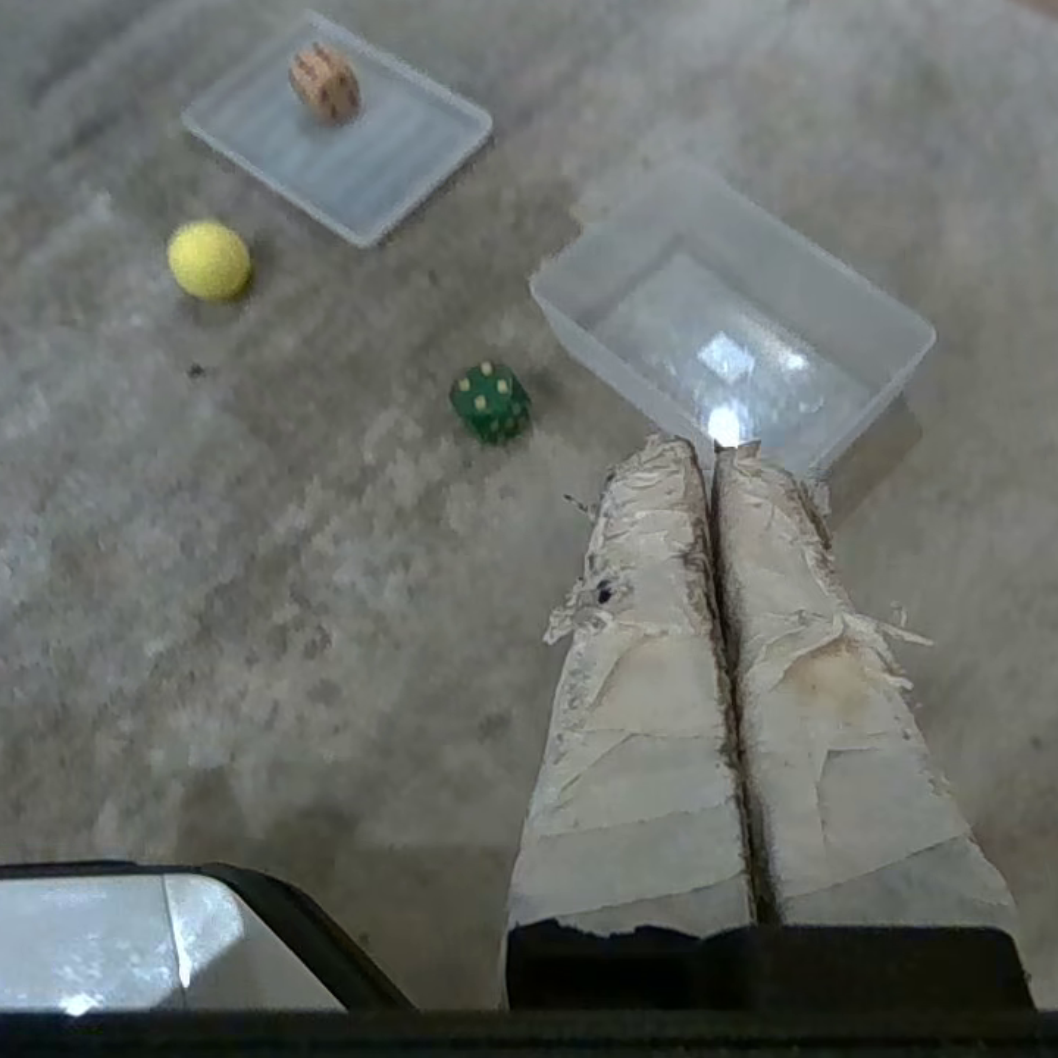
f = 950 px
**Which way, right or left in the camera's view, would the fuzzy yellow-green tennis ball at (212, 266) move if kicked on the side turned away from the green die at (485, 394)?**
right

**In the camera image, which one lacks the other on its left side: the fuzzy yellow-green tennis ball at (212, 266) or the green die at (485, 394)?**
the fuzzy yellow-green tennis ball

